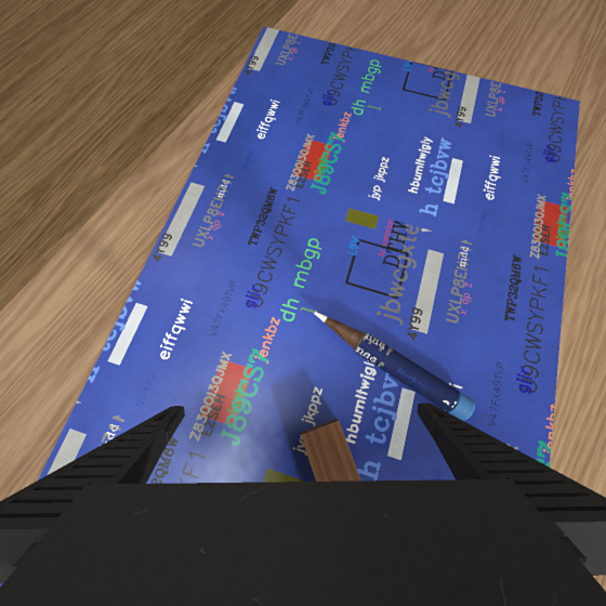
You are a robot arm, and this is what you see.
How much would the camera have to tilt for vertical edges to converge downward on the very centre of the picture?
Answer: 17°
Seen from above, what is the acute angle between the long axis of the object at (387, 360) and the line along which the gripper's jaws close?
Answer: 34°
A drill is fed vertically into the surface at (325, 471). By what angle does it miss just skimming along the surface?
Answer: 90°
